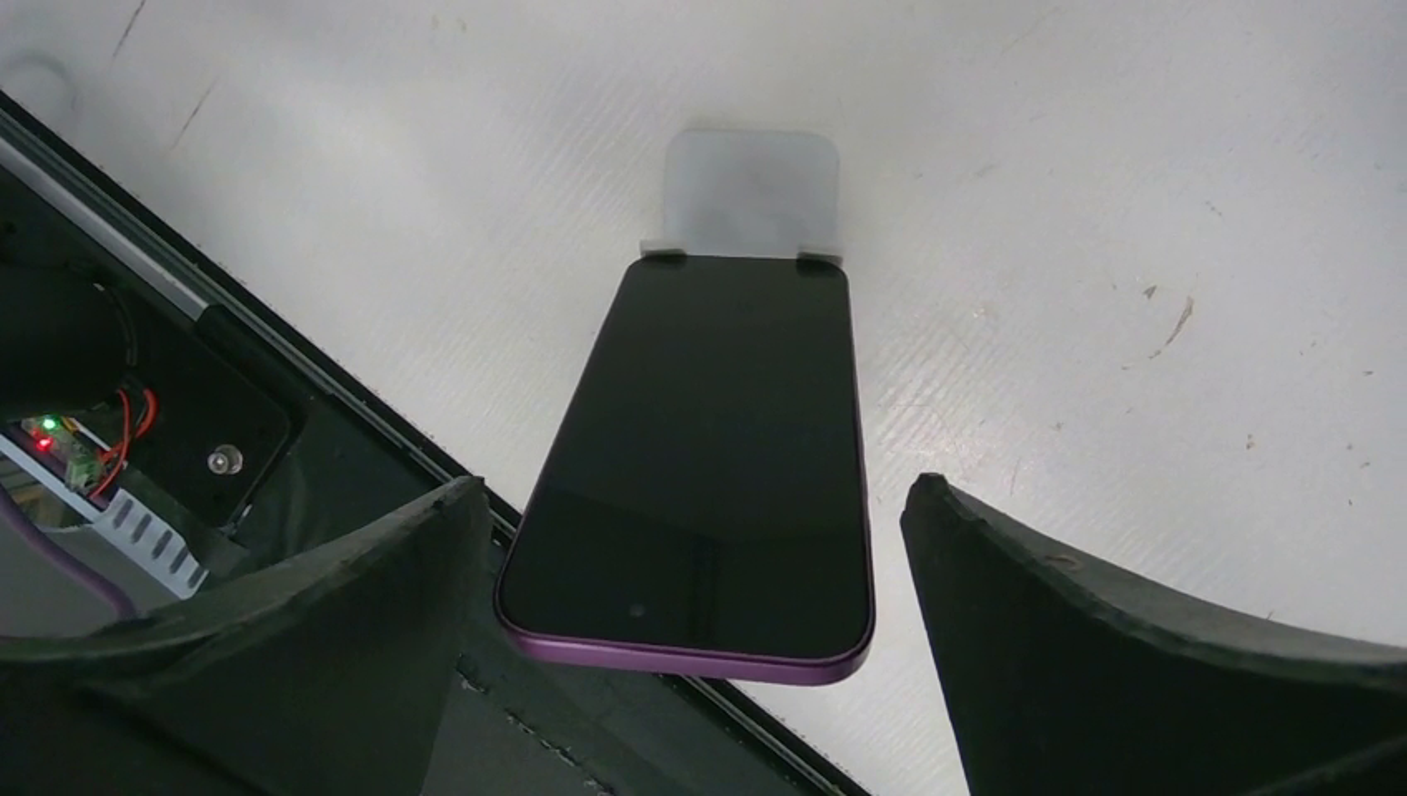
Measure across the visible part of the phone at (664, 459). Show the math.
Actual size ~ 7.0 cm
Edge pixels: (551, 450), (863, 477)
Size in pixels = sqrt((863 - 551)**2 + (477 - 450)**2) = 313 px
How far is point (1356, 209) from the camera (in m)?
0.26
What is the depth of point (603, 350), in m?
0.19
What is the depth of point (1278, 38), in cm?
25.5
